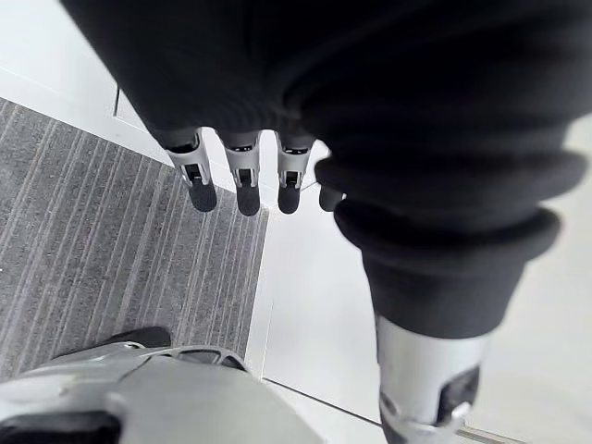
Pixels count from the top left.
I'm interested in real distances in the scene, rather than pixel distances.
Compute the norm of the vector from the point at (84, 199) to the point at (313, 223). 43.3 cm
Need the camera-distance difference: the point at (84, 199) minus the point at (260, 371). -9.4 cm
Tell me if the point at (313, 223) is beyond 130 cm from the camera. no
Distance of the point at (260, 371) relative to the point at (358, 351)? 27.9 cm
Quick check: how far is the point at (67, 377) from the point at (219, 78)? 12.1 cm
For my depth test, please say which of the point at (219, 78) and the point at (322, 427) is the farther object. the point at (322, 427)
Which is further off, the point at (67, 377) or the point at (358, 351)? the point at (358, 351)
